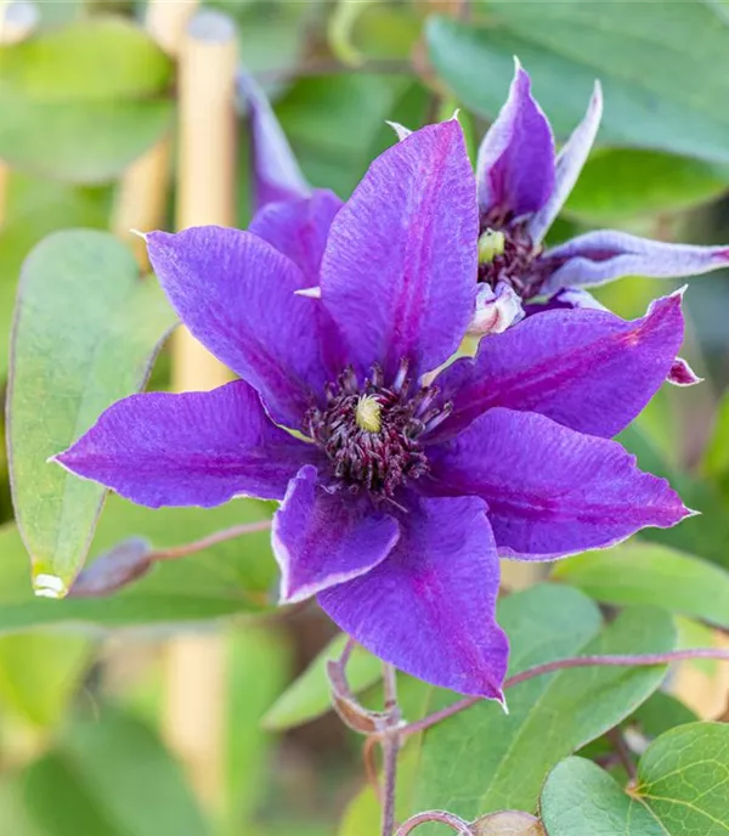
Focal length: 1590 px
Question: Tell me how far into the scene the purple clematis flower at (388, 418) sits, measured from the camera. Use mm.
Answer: 324 mm.

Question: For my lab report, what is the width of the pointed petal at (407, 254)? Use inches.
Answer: 1.1 in.

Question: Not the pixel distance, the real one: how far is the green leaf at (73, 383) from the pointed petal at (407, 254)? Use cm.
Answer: 8.4 cm.

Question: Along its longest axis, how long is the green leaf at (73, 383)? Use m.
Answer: 0.079 m.

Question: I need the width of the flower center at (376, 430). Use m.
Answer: 0.027 m.

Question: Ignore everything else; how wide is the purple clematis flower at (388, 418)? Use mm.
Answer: 112 mm.

